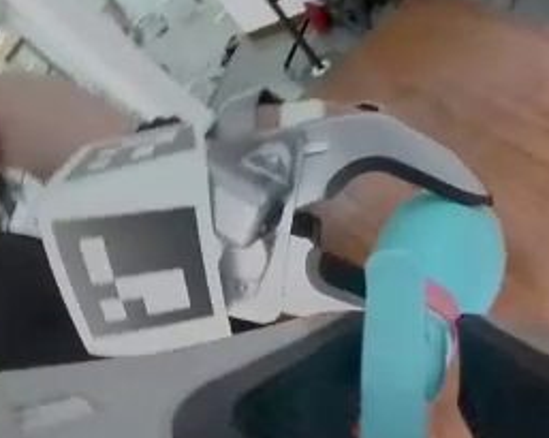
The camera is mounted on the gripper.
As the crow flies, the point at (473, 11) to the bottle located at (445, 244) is 47.3 centimeters.
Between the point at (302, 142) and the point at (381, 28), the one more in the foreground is the point at (302, 142).
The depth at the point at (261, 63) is 209.7 centimeters.
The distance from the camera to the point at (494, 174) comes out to 29.5 centimeters.
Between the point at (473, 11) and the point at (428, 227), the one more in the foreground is the point at (428, 227).
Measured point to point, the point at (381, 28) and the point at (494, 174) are 36.4 centimeters apart.
